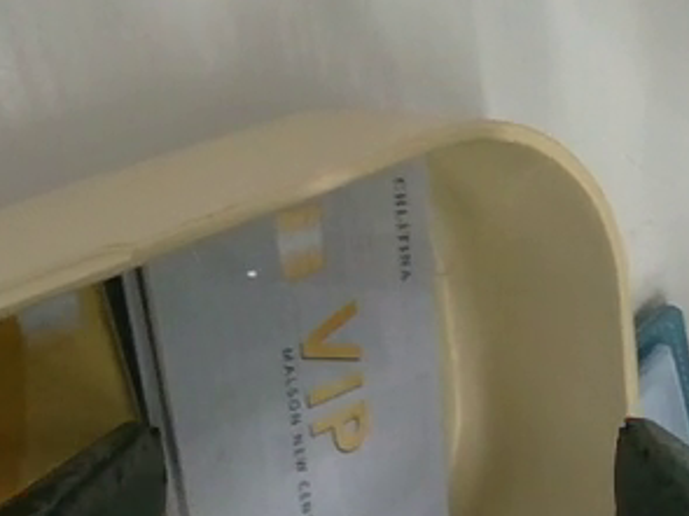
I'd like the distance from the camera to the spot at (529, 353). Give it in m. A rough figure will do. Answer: 0.18 meters
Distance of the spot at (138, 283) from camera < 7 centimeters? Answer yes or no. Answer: no
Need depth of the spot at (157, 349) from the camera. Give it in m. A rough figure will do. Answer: 0.15 meters
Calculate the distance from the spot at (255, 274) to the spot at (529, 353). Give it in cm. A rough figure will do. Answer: 5 centimeters
